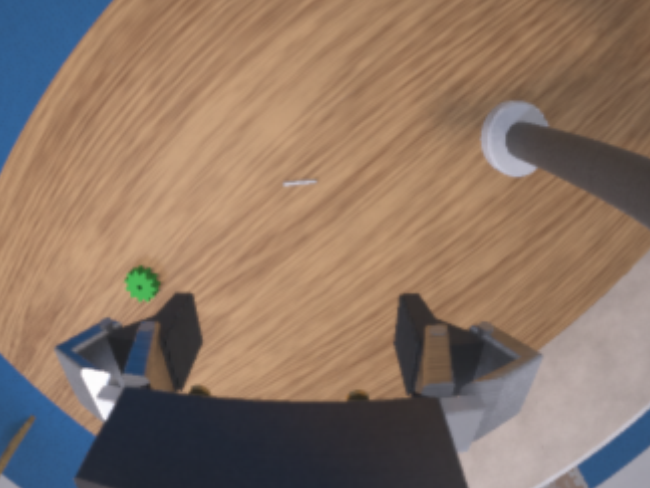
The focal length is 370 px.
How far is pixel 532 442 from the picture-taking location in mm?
419

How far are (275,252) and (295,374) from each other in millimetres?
202

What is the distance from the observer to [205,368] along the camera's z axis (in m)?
0.513

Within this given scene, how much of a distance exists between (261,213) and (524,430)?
49.1 cm

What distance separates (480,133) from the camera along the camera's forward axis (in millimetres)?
385

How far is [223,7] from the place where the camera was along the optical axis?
1.055 ft

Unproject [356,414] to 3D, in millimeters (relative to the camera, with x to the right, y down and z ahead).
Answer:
(6, 31, 62)

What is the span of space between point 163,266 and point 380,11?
0.401m

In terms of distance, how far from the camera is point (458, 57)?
34.9cm

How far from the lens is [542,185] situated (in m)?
0.412

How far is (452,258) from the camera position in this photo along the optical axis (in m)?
0.449

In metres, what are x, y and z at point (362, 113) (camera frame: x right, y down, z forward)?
(0.040, -0.140, 0.375)

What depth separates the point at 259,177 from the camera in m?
0.401
